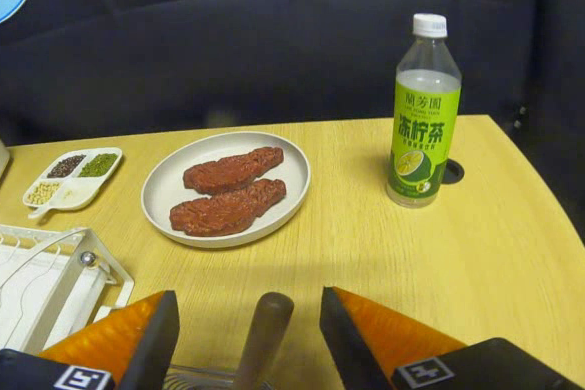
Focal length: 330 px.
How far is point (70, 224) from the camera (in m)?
0.382
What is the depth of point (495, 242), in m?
0.228
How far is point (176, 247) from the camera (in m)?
0.319
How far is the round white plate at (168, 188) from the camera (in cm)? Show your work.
True span ~ 19.2 cm
Opposite edges: (144, 213), (309, 166)
Apparent span = sqrt((309 - 144)**2 + (213 - 166)**2) = 172 px
Distance from the camera = focal length * true span / apparent span = 330 * 19.2 / 172 = 36.8 cm
